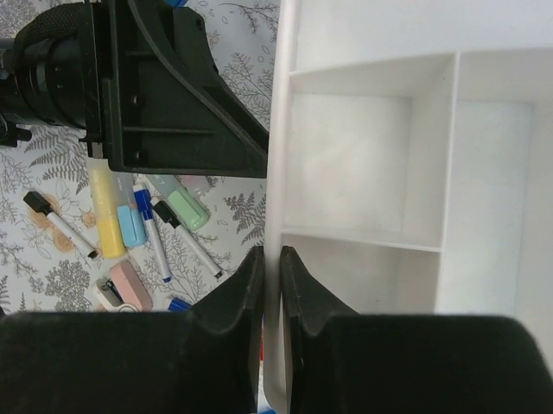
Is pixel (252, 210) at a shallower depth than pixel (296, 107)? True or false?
false
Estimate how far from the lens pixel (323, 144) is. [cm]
Depth: 15.1 centimeters.
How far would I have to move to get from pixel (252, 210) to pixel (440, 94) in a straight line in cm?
roughly 25.6 centimeters
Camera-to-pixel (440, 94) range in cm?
Depth: 12.8 centimeters.
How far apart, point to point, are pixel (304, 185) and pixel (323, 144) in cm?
Straight line: 2.0 centimeters.
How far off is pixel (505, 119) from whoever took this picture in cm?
I'd estimate 15.1 centimeters.
